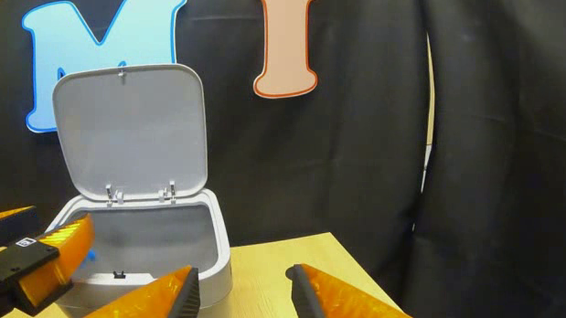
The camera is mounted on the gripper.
The counter near x=279, y=264 appears at a camera distance of 65.4 cm.
The distance between the lens and the surface at x=233, y=16 is 50.1 cm.
Between the surface at x=417, y=303 and the surface at x=107, y=50, the one that comes first in depth is the surface at x=107, y=50.
